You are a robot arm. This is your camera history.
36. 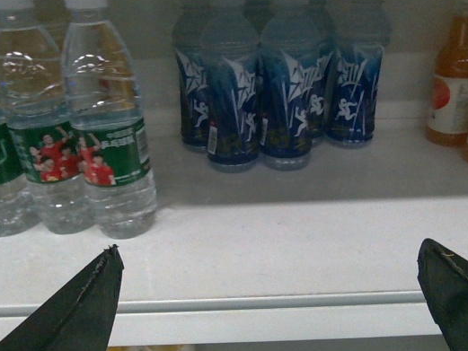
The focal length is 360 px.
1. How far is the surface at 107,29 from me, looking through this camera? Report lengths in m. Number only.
0.287
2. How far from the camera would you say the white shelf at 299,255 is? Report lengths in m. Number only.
0.330
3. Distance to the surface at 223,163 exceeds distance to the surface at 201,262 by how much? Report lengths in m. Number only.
0.141
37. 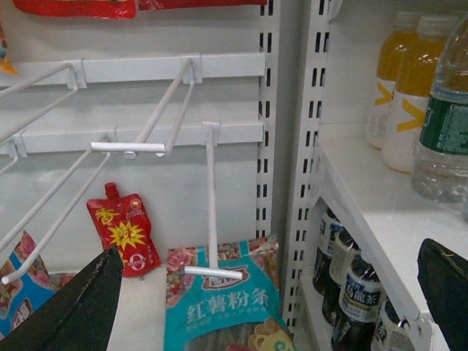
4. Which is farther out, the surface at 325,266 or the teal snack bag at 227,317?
surface at 325,266
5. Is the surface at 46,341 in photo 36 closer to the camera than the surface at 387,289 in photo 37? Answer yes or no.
Yes.
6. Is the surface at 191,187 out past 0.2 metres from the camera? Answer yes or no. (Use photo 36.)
Yes.
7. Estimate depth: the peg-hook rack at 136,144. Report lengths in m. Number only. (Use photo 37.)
0.196
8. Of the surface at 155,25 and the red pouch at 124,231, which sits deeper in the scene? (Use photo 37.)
red pouch at 124,231
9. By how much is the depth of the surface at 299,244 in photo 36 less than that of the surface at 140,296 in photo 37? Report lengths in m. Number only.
0.256
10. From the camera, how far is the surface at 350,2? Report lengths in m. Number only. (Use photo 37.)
0.478
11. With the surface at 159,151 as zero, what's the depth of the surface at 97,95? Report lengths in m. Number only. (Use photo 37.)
0.306
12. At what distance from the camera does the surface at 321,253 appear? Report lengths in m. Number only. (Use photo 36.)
0.332
